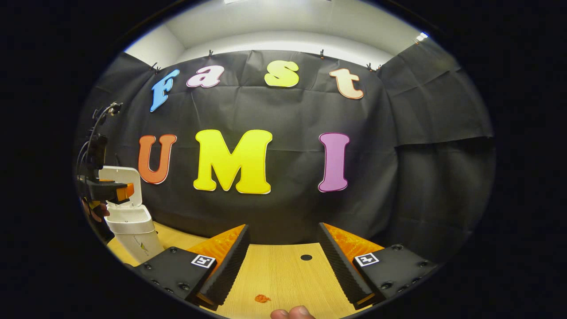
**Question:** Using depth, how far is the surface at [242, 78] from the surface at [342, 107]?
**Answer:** In the real scene, the surface at [242, 78] and the surface at [342, 107] are separated by 57.2 centimetres, point to point.

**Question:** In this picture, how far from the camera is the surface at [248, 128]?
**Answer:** The surface at [248, 128] lies at roughly 59.8 centimetres from the camera.

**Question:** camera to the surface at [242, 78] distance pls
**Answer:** The estimated depth of the surface at [242, 78] from the camera is 61.9 centimetres.

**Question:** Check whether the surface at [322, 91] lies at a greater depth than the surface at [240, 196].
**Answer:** yes

